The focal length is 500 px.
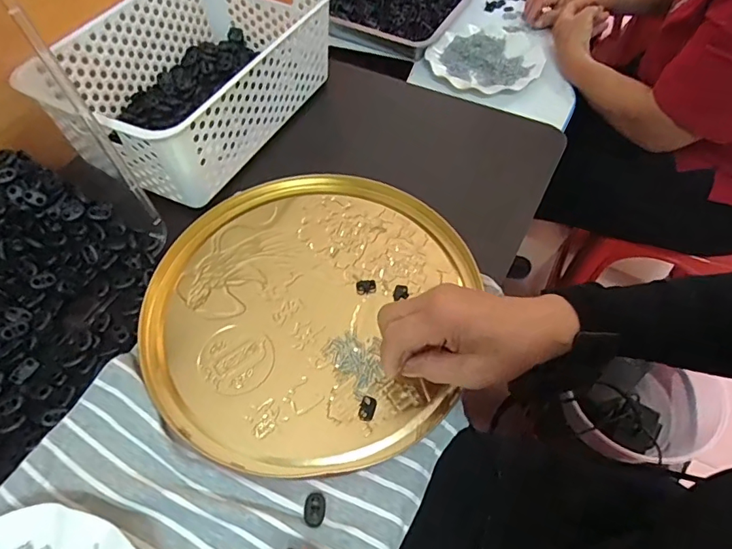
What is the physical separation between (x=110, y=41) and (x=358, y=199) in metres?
0.34

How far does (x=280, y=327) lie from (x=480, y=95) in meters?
0.54

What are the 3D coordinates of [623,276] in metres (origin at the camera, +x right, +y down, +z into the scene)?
(0.721, 0.006, 1.394)

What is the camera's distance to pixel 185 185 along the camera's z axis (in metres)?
0.50

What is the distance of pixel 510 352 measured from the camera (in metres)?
0.33

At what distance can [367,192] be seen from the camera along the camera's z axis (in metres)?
0.52

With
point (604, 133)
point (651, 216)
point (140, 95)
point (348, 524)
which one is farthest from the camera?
point (651, 216)

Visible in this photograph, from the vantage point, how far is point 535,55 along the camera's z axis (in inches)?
32.54

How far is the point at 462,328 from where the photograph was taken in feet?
1.08

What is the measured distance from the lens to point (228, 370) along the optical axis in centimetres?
41.6

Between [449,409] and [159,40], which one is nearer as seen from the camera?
[449,409]

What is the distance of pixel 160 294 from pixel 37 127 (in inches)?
9.24

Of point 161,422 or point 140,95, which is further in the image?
point 140,95

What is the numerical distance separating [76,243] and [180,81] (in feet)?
0.85

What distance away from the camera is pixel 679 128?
67.9cm

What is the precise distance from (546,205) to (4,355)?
887 mm

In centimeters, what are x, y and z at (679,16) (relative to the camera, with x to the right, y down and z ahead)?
(42.2, -34.7, 67.0)

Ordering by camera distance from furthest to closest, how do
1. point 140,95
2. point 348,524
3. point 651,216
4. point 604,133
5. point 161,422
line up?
point 651,216
point 604,133
point 140,95
point 161,422
point 348,524

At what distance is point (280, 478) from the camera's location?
36.7 cm

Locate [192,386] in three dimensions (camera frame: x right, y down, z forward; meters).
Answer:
(-0.142, 0.092, 0.407)

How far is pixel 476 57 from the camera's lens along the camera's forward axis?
83.7cm

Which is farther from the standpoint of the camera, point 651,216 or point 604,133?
point 651,216

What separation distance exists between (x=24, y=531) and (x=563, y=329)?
38.6 centimetres
